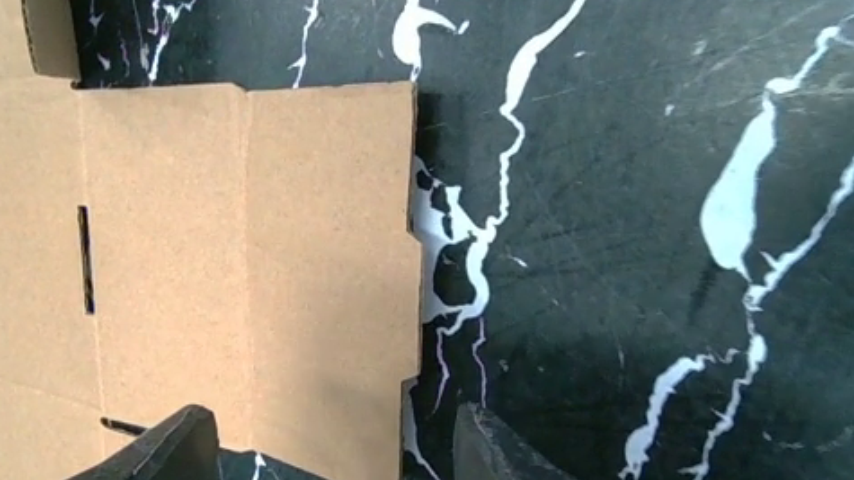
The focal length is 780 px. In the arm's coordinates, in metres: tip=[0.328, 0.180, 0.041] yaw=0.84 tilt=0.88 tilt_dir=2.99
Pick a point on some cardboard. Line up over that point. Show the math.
Cardboard: at (132, 254)
Spot straight below the gripper: (394, 395)
Gap right in the image ≈ -0.081 m
Gap up in the image ≈ 0.028 m
Image right, in the arm's axes = (cos(yaw), sin(yaw)) = (cos(0.84), sin(0.84)) = (0.667, 0.745)
Image up, in the arm's axes = (-sin(yaw), cos(yaw)) = (-0.745, 0.667)
Move = gap right × image right + gap up × image up = -0.081 × (0.667, 0.745) + 0.028 × (-0.745, 0.667) = (-0.075, -0.042) m
Goal = tip + move = (0.328, 0.180) + (-0.075, -0.042) = (0.253, 0.138) m
Length of the move = √((-0.075)² + (-0.042)²) = 0.086 m
Lined up before moving (within 0.02 m)? 0.086 ≥ 0.02, so no
